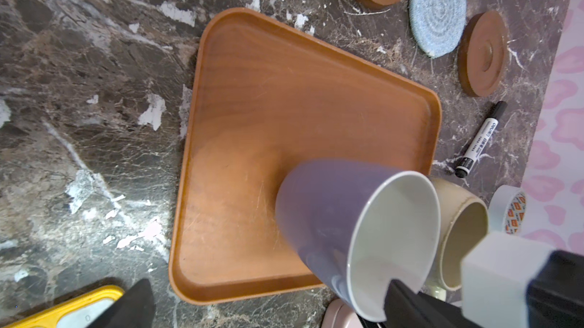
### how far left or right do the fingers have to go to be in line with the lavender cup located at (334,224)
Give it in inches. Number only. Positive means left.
-1.5

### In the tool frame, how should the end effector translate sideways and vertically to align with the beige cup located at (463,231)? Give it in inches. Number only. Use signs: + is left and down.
-7.9, 3.6

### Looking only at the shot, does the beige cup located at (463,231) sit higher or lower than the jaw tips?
higher

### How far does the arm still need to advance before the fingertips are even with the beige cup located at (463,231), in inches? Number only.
5.0

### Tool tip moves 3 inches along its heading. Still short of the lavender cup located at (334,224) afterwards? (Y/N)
N

